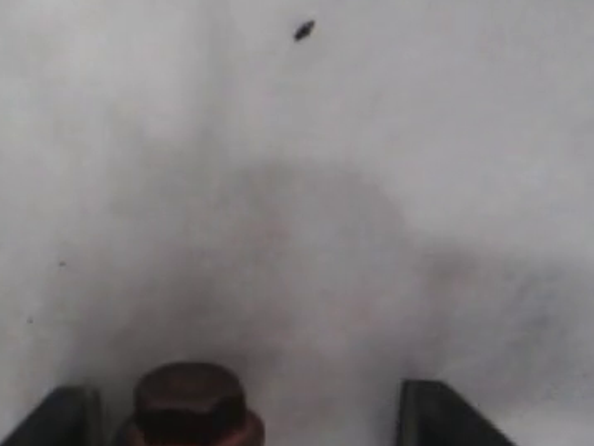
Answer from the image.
If I'm looking through this camera, how far away is the spot at pixel <85, 337>, in inches? Answer in JSON.
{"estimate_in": 4.5}
Estimate how far the spot at pixel <450, 183> lies from the spot at pixel <498, 307> in the physical scene. Give it in inches. Answer in JSON.
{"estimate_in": 0.8}
Depth reading at the spot at pixel <498, 307>, in inches? Answer in JSON.
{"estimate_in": 4.7}
how far away is the spot at pixel <402, 53> from the camera in this shot
Give it in inches. Answer in JSON.
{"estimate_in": 4.4}
Depth reading at the spot at pixel <408, 118>, in inches? Answer in JSON.
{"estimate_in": 4.5}
For this image, determine the depth of the spot at pixel <201, 199>. Give it in inches. Answer in JSON.
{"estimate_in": 4.4}
Distance, the spot at pixel <85, 337> to the spot at pixel <201, 199>, in inches? Answer in JSON.
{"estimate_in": 1.0}
How far is it from the spot at pixel <402, 53> over to the spot at pixel <408, 118>, in inches? Answer in JSON.
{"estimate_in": 0.3}
